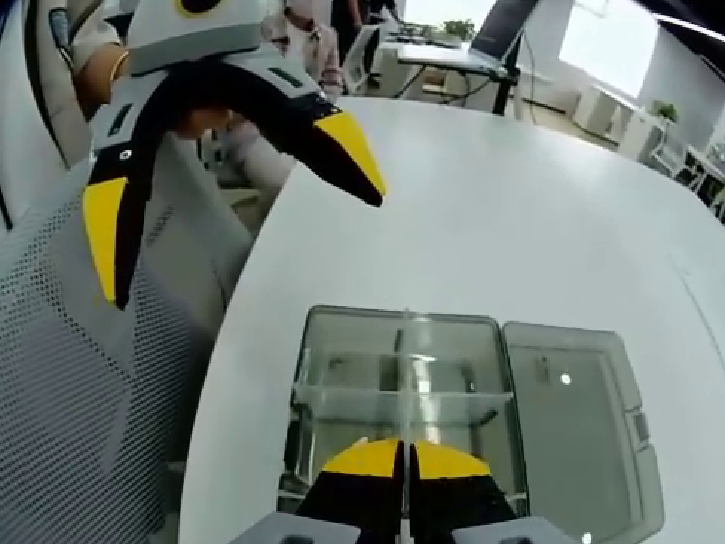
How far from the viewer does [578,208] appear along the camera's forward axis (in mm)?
368

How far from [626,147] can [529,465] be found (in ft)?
13.276

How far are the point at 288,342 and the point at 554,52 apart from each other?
508.7 cm

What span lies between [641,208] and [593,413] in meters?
0.497

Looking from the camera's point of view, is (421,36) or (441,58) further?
(421,36)

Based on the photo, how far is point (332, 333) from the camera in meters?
0.191

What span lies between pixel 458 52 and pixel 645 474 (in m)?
1.065

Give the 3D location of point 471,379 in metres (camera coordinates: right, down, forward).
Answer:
(0.074, 0.074, 0.197)

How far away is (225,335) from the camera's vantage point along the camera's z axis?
0.734 feet

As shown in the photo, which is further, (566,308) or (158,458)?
(566,308)

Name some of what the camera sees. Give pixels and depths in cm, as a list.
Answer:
- divider (407, 376): 20.0 cm
- box (302, 393): 14.3 cm

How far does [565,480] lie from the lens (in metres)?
0.120

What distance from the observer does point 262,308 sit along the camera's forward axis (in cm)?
24.2

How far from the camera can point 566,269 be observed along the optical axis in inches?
10.97

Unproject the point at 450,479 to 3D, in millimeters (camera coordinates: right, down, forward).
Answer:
(23, 57, 71)

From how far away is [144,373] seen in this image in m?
0.182

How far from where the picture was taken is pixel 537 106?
3.653 m

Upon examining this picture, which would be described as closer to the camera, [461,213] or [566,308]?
[566,308]
